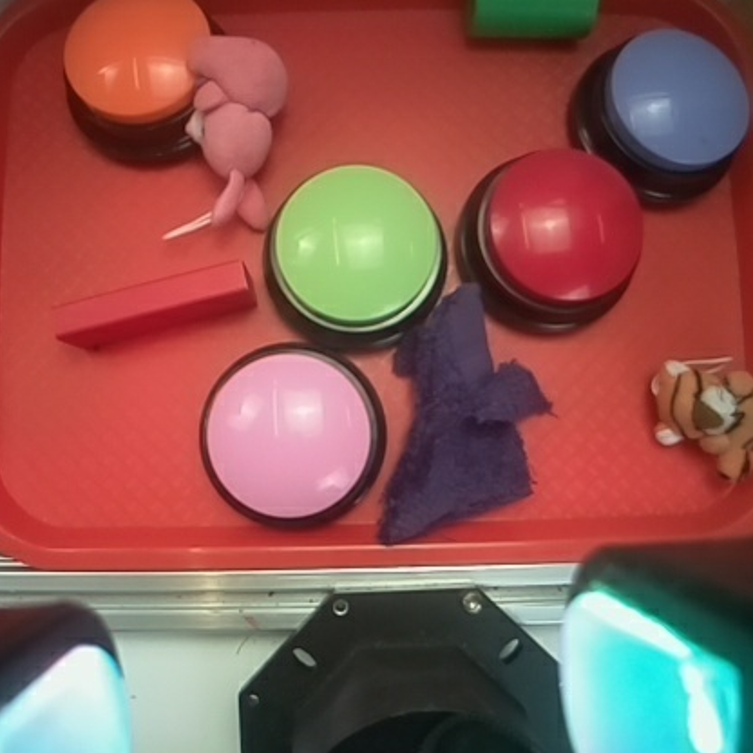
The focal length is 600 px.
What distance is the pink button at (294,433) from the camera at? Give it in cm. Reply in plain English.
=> The distance between the lens and the pink button at (294,433) is 26.0 cm.
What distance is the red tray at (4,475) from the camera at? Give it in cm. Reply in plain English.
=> The distance between the lens and the red tray at (4,475) is 28.3 cm.
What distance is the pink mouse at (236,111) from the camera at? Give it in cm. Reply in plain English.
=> The distance between the lens and the pink mouse at (236,111) is 26.2 cm.
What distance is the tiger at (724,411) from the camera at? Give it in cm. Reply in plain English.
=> The distance between the lens and the tiger at (724,411) is 26.1 cm.
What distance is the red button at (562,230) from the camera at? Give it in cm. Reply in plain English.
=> The distance between the lens and the red button at (562,230) is 26.2 cm.
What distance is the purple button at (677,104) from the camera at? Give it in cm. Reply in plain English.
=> The distance between the lens and the purple button at (677,104) is 26.7 cm.
